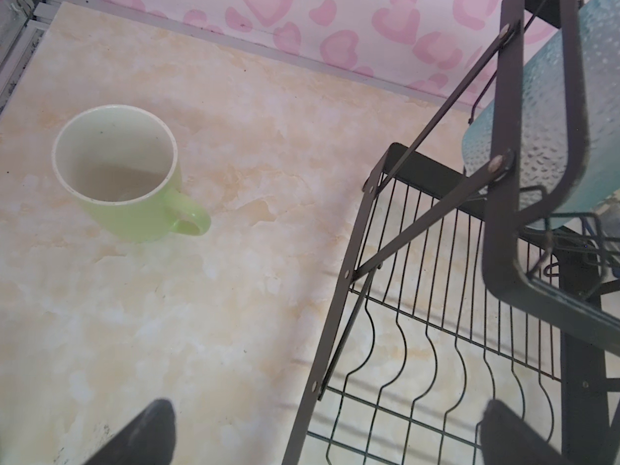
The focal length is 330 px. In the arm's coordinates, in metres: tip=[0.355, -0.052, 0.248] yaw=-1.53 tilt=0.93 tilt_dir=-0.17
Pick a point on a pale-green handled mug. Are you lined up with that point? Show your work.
Pale-green handled mug: pixel (114, 146)
Spot straight below the gripper: (249, 404)
Gap right in the image ~ -0.136 m
Gap up in the image ~ 0.192 m
Image right, in the arm's axes = (cos(yaw), sin(yaw)) = (cos(-1.53), sin(-1.53)) = (0.041, -0.999)
Image up, in the arm's axes = (-sin(yaw), cos(yaw)) = (0.999, 0.041)
Move = gap right * image right + gap up * image up = -0.136 * (0.041, -0.999) + 0.192 * (0.999, 0.041) = (0.186, 0.144) m
Target = tip + move = (0.355, -0.052) + (0.186, 0.144) = (0.541, 0.092) m
Distance to move = sqrt(0.186**2 + 0.144**2) = 0.235 m
Lined up (within 0.02 m)? 0.235 >= 0.02, so no
